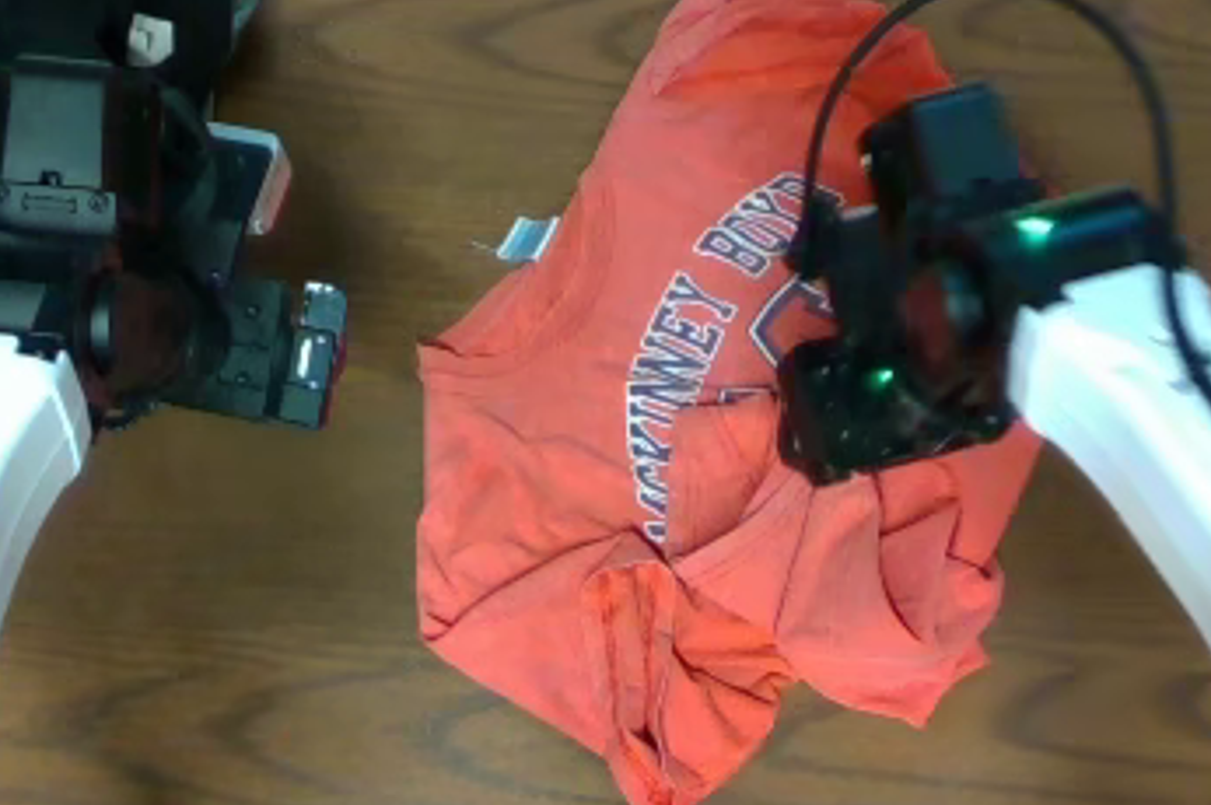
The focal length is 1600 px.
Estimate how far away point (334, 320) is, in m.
0.73
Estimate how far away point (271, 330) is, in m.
0.71
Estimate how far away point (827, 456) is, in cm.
74.6
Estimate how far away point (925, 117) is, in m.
0.66
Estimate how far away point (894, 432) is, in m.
0.75
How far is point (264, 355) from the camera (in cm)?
71.4
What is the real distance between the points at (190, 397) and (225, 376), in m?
0.02
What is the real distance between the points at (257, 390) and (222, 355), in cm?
2.3
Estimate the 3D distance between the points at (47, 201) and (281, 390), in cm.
16.3
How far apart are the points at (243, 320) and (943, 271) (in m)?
0.30
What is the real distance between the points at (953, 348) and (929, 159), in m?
0.10
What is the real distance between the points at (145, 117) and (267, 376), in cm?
13.4
